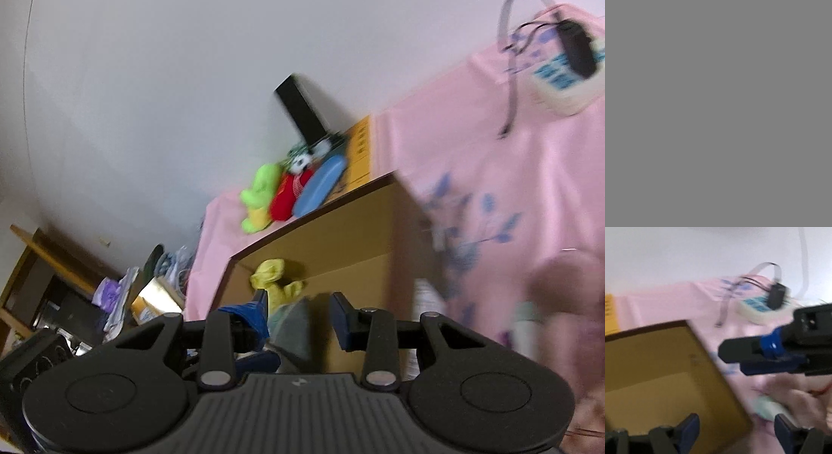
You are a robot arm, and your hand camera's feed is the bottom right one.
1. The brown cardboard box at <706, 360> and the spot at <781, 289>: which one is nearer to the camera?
brown cardboard box at <706, 360>
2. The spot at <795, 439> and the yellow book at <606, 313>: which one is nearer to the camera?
spot at <795, 439>
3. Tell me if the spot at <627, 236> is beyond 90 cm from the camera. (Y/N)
N.
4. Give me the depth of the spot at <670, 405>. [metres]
0.318
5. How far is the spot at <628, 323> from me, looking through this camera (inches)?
19.0
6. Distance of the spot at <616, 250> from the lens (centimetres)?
52.7
